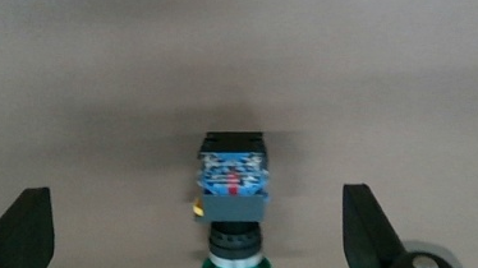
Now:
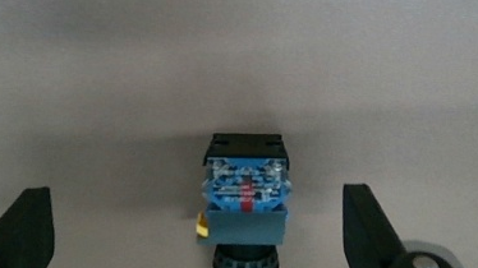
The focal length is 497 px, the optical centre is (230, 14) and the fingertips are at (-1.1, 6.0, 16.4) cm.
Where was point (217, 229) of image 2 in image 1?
[211, 209]
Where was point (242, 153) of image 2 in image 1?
[228, 149]
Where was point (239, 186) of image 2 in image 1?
[226, 175]
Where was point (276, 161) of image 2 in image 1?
[256, 154]
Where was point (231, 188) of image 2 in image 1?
[220, 176]
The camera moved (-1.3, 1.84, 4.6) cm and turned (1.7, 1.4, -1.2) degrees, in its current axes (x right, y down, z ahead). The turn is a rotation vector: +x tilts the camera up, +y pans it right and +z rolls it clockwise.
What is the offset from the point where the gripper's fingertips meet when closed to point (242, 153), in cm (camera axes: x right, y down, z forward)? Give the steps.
In image 1: (228, 149)
Lens distortion: small
Corrected for the turn = (228, 149) rotated by (-1.7, -1.4, 1.2) degrees = (213, 165)
Disparity in x = 213 - 242 = -29 px
Pixels from centre = 213 - 230 = -17 px
Depth = (focal length · move right - pixels from centre · move ahead) / disparity = (497 · (-1.3) - (-17) · 4.6) / (-29) = (-646.1 - (-78.2)) / (-29) = -567.9 / (-29) = 19.6 cm
Right of the camera = (x - centre x) · depth / focal length = (242 - 230) · 19.6 / 497 = 0.5 cm
Down from the camera = (y - centre y) · depth / focal length = (153 - 14) · 19.6 / 497 = 5.5 cm
From the fingertips = (right, down, depth) - fingertips = (0.5, 5.5, 19.6) - (-1.1, 6.0, 16.4) = (1.6, -0.5, 3.2) cm
Is that point where the fingertips would close? no
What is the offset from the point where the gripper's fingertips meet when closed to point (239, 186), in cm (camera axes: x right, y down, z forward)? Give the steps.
In image 1: (226, 175)
Lens distortion: small
Corrected for the turn = (226, 175) rotated by (-1.7, -1.4, 1.2) degrees = (210, 191)
Disparity in x = 210 - 239 = -29 px
Pixels from centre = 210 - 230 = -20 px
Depth = (focal length · move right - pixels from centre · move ahead) / disparity = (497 · (-1.3) - (-20) · 4.6) / (-29) = (-646.1 - (-92)) / (-29) = -554.1 / (-29) = 19.1 cm
Right of the camera = (x - centre x) · depth / focal length = (239 - 230) · 19.1 / 497 = 0.3 cm
Down from the camera = (y - centre y) · depth / focal length = (186 - 14) · 19.1 / 497 = 6.6 cm
From the fingertips = (right, down, depth) - fingertips = (0.3, 6.6, 19.1) - (-1.1, 6.0, 16.4) = (1.4, 0.6, 2.7) cm
Is that point where the fingertips would close? no
